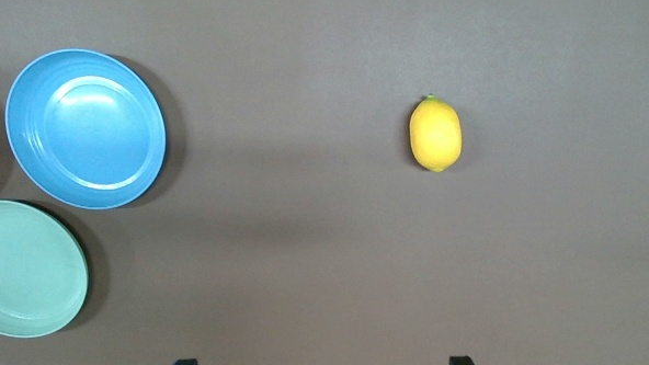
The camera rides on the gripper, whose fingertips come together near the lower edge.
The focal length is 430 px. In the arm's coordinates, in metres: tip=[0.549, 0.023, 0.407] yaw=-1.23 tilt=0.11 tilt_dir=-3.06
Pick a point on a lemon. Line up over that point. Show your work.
Lemon: pixel (434, 124)
Spot straight below the gripper: (351, 184)
Gap right in the image ≈ 0.098 m
Gap up in the image ≈ 0.079 m
Image right, in the arm's axes = (cos(yaw), sin(yaw)) = (cos(-1.23), sin(-1.23)) = (0.334, -0.942)
Image up, in the arm's axes = (-sin(yaw), cos(yaw)) = (0.942, 0.334)
Move = gap right * image right + gap up * image up = 0.098 * (0.334, -0.942) + 0.079 * (0.942, 0.334) = (0.107, -0.066) m
Target = tip + move = (0.549, 0.023) + (0.107, -0.066) = (0.656, -0.043) m
Distance to move = sqrt(0.107^2 + (-0.066)^2) = 0.126 m
Lined up to begin with (within 0.02 m)? 0.126 >= 0.02, so no
